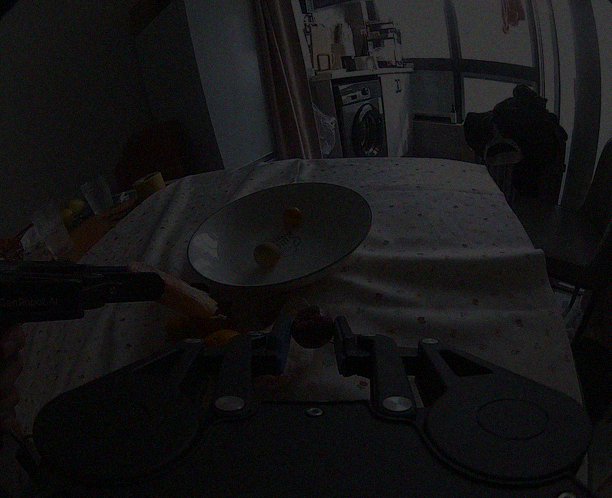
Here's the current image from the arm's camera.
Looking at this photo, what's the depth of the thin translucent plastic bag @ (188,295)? Roughly 189 millimetres.
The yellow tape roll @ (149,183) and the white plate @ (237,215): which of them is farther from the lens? It would be the yellow tape roll.
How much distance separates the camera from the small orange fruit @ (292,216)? Approximately 348 millimetres.
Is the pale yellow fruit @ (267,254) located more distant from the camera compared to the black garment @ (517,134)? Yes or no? no
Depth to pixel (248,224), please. About 365 millimetres.
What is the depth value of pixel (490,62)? The camera is 1736 millimetres from pixel (490,62).
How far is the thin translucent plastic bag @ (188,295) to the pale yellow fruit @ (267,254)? About 112 millimetres, straight-line.
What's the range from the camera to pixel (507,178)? Estimated at 967 millimetres.
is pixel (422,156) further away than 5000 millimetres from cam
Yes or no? no
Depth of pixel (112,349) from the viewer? Close to 227 millimetres.
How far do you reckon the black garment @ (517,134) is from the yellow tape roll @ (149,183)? 1224 millimetres or so.
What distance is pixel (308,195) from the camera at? Roughly 371 millimetres from the viewpoint.
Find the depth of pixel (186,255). About 353 millimetres from the camera.
